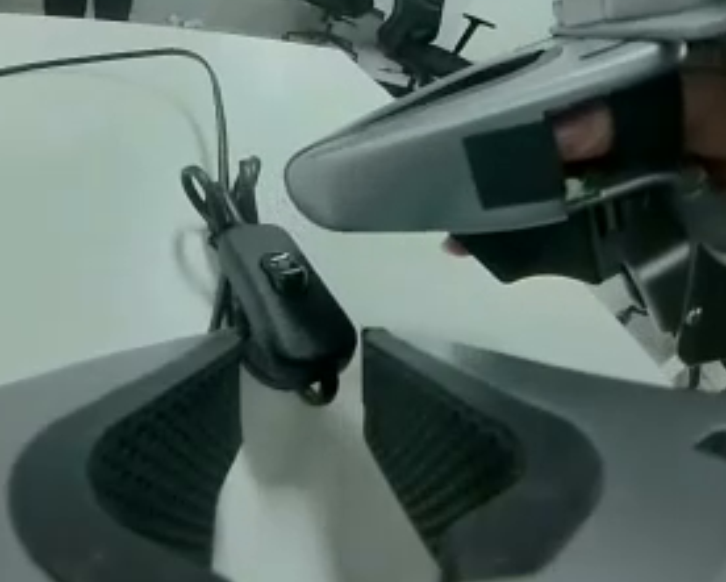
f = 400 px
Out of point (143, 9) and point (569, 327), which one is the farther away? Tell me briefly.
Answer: Looks like point (143, 9).
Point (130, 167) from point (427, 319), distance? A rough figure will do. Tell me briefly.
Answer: Estimated: 7 inches.
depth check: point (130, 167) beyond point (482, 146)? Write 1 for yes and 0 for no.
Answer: 1
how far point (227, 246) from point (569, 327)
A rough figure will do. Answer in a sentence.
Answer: It comes to 7 inches.
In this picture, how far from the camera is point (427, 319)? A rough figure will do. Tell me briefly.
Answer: Around 8 inches.
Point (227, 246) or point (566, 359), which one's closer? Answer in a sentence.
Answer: Point (227, 246) is closer to the camera.
